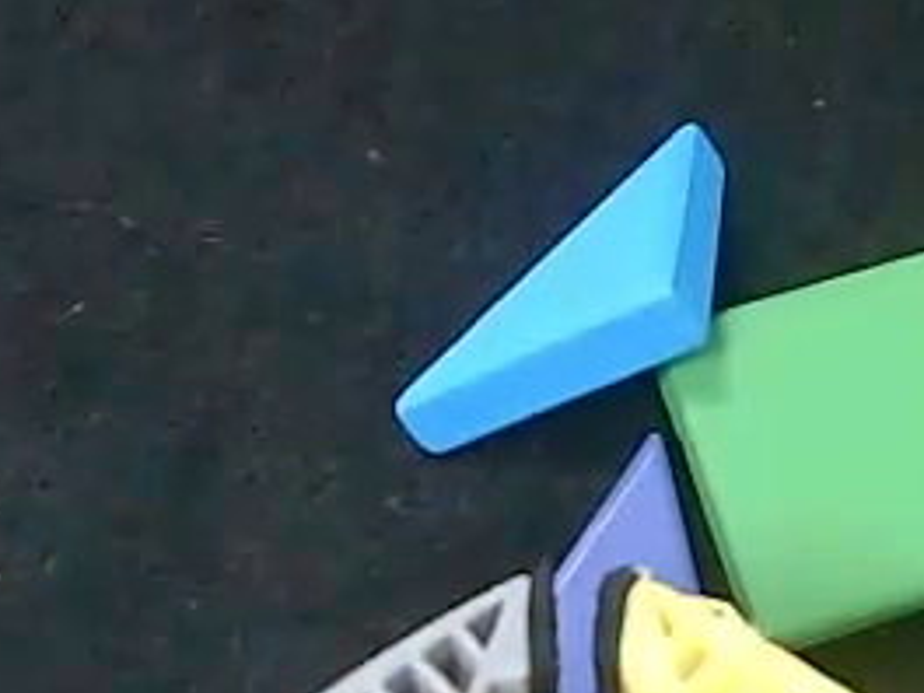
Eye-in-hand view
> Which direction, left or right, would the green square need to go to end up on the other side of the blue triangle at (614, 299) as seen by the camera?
Left
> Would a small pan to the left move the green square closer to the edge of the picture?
Yes
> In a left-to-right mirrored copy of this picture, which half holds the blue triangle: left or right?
Left
